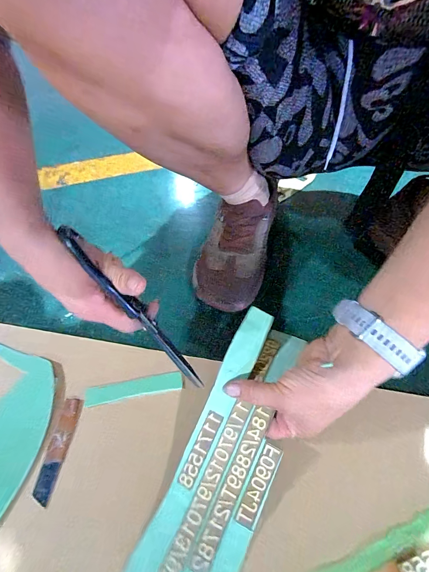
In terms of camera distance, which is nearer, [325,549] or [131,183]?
[325,549]

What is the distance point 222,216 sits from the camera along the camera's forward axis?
1.471 feet

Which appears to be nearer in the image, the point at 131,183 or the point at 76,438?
the point at 76,438

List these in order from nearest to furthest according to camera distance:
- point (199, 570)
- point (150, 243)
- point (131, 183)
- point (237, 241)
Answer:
point (199, 570)
point (237, 241)
point (150, 243)
point (131, 183)

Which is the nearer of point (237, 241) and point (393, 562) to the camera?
point (393, 562)

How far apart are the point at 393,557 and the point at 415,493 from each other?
0.054 metres

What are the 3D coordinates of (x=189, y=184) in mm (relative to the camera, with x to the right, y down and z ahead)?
(-51, -211, 604)

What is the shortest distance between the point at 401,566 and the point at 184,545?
0.565 feet

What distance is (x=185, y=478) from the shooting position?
25.8 cm

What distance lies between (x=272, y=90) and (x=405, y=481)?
35.9 centimetres

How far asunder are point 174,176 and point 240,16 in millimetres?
486

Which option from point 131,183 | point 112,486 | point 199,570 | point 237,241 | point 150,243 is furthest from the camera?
point 131,183

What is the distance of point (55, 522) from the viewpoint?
25.5 cm

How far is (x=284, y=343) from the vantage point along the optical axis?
0.308m

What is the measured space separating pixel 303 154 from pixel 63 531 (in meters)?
0.445

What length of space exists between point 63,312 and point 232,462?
298 millimetres

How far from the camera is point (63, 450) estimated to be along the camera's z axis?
0.290 meters

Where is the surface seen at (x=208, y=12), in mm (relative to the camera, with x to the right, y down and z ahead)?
(-3, -149, 158)

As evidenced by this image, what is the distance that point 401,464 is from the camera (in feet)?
0.891

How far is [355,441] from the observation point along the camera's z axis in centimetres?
28.4

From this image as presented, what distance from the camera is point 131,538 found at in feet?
0.812

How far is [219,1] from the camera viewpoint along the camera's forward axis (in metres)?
0.156

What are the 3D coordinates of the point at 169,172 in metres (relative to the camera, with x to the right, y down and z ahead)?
(-0.099, -0.250, 0.639)
